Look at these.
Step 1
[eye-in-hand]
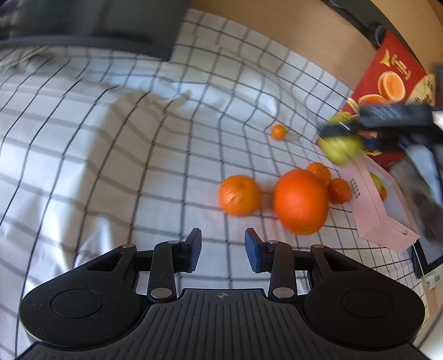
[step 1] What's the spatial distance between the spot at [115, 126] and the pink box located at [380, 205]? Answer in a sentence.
The real-world distance between the spot at [115, 126] and the pink box located at [380, 205] is approximately 40.8 centimeters.

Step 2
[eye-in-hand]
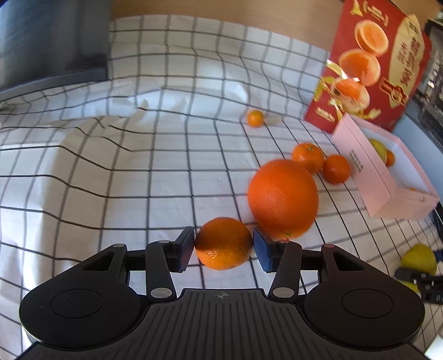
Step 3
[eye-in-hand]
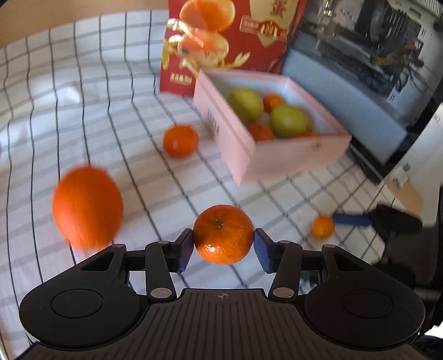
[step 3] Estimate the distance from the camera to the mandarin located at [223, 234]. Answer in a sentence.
The estimated depth of the mandarin located at [223, 234] from the camera is 12.5 centimeters.

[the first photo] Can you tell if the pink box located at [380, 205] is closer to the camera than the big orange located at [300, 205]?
no

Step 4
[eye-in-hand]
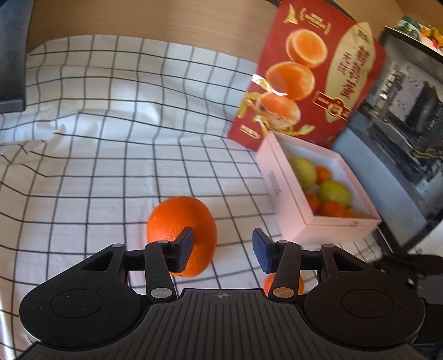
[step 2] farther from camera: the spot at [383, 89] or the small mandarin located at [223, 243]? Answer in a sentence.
Of the spot at [383, 89] and the small mandarin located at [223, 243], the more distant from the viewpoint is the spot at [383, 89].

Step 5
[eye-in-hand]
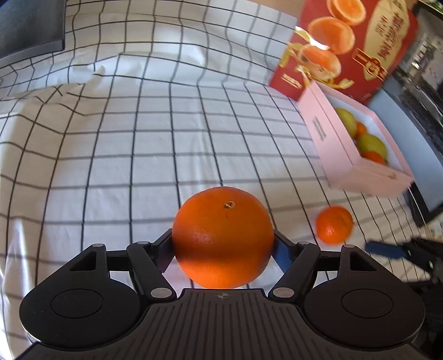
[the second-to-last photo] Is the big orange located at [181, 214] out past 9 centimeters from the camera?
yes

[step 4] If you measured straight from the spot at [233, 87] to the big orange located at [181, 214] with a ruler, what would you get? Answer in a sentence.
The vector from the spot at [233, 87] to the big orange located at [181, 214] has a length of 33.4 centimeters.

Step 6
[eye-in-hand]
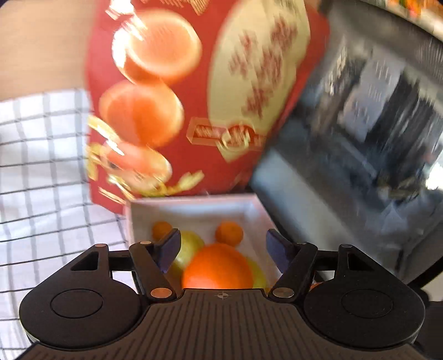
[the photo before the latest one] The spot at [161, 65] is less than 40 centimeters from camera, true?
yes

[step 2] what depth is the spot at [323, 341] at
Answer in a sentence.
In camera coordinates, the spot at [323, 341] has a depth of 3.7 centimeters.

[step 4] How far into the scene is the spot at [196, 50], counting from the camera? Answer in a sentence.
From where the picture was taken, the spot at [196, 50] is about 32.4 centimeters away.

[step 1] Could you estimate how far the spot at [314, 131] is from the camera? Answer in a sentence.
The estimated depth of the spot at [314, 131] from the camera is 44.2 centimeters.

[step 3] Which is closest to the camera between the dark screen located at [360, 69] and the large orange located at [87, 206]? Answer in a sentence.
Between the large orange located at [87, 206] and the dark screen located at [360, 69], the nearer to the camera turns out to be the large orange.

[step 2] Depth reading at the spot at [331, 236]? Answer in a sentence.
The camera's distance to the spot at [331, 236] comes out to 21.9 centimeters.

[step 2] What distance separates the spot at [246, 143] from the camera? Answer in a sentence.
From the lens, the spot at [246, 143] is about 31.0 centimeters away.

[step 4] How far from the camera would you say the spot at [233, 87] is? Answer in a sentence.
The camera sees the spot at [233, 87] at a depth of 40.1 centimeters.

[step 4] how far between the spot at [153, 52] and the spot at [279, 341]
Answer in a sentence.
A string stretched from the spot at [153, 52] to the spot at [279, 341] would measure 40.6 centimeters.

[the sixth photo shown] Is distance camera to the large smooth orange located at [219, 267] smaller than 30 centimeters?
yes

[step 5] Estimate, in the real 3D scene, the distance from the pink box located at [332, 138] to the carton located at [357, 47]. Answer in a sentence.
The pink box located at [332, 138] and the carton located at [357, 47] are 21.3 centimeters apart.

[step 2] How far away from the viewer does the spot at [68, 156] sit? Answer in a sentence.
As far as I can tell, the spot at [68, 156] is 18.2 centimeters from the camera.

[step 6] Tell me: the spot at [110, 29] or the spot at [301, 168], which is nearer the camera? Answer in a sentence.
In the comparison between the spot at [110, 29] and the spot at [301, 168], the closer to the camera is the spot at [110, 29].

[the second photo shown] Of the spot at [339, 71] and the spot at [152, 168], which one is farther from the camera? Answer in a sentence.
Comparing the spot at [152, 168] with the spot at [339, 71], the object at greater depth is the spot at [339, 71].

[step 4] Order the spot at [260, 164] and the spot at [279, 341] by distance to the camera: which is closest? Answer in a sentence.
Out of the spot at [260, 164] and the spot at [279, 341], closest to the camera is the spot at [279, 341].

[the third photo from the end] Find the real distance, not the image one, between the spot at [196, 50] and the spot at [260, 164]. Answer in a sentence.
Measured in 3D, the distance from the spot at [196, 50] to the spot at [260, 164] is 25.0 centimeters.

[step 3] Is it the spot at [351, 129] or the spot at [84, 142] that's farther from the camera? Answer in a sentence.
Looking at the spot at [351, 129] and the spot at [84, 142], the one further back is the spot at [351, 129].

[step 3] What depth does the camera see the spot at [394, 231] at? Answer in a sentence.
The photo places the spot at [394, 231] at a depth of 16.0 centimeters.

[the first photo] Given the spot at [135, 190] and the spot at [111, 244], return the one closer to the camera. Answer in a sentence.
Between the spot at [135, 190] and the spot at [111, 244], the lens is nearest to the spot at [111, 244].

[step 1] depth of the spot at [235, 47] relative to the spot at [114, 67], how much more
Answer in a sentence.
The range offset of the spot at [235, 47] beyond the spot at [114, 67] is 5.5 centimeters.

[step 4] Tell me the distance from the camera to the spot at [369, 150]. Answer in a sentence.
The photo places the spot at [369, 150] at a depth of 38.5 centimeters.

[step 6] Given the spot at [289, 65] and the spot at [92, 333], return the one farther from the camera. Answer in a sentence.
Of the spot at [289, 65] and the spot at [92, 333], the more remote from the camera is the spot at [289, 65].

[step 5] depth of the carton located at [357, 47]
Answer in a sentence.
From the lens, the carton located at [357, 47] is about 26.4 centimeters away.

